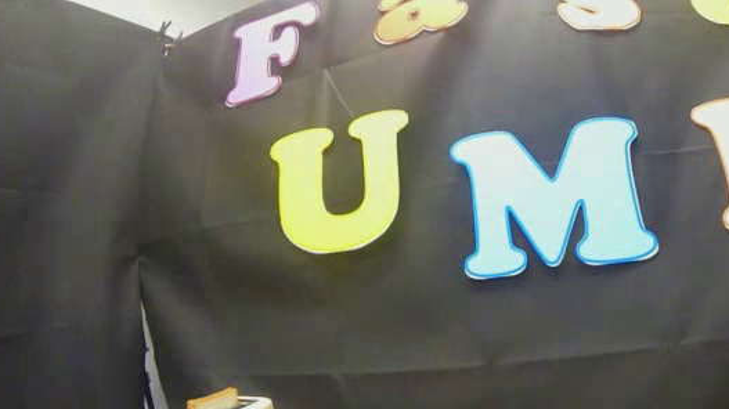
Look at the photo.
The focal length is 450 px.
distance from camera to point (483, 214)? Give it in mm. 765 millimeters.
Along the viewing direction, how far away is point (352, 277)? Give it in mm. 838 millimeters.
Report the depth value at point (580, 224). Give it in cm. 69.6 centimeters.
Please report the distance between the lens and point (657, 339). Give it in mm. 589 millimeters.
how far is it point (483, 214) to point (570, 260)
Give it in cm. 17.5 centimeters.
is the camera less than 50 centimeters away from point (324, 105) No.
